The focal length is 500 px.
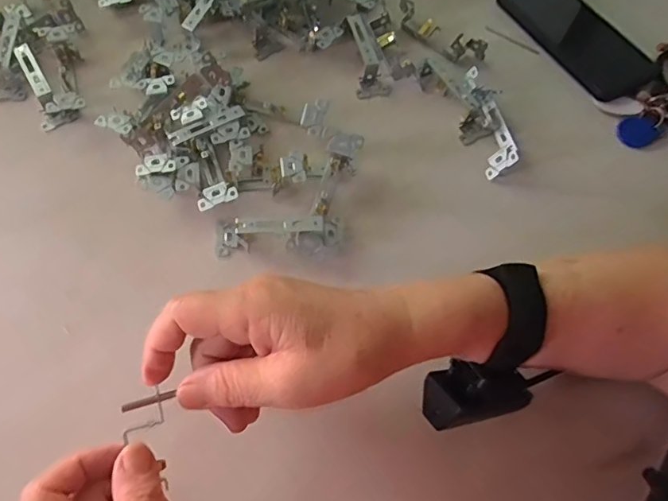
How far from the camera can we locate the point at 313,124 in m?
0.440

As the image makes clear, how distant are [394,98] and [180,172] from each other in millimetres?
224

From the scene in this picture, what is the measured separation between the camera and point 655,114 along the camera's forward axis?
51.5 centimetres

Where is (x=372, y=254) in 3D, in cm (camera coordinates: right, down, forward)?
(3.0, 0.3, 42.6)

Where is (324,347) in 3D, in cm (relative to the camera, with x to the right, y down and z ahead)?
(-0.6, 5.0, 26.0)

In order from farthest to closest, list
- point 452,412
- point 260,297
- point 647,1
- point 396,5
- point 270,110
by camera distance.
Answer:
point 647,1, point 396,5, point 270,110, point 452,412, point 260,297

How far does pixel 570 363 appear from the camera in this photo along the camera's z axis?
0.346 meters

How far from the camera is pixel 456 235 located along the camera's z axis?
0.457 metres

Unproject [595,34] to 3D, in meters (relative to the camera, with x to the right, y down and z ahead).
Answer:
(0.276, -0.232, 0.567)

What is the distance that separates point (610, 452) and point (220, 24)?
500 mm

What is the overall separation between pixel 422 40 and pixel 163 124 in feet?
0.916

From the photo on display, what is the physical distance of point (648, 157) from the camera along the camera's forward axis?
0.504m

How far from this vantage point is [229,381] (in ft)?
0.877

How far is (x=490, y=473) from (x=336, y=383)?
0.164m

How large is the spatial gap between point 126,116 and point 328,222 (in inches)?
7.82

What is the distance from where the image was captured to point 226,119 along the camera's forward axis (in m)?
0.429

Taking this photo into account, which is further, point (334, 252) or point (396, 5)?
point (396, 5)

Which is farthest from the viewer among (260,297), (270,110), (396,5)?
(396,5)

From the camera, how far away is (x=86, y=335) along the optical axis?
35.9 cm

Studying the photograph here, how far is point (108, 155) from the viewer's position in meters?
0.420

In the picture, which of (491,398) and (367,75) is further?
(367,75)

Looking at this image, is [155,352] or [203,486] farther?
[203,486]

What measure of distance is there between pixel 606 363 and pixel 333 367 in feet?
0.642
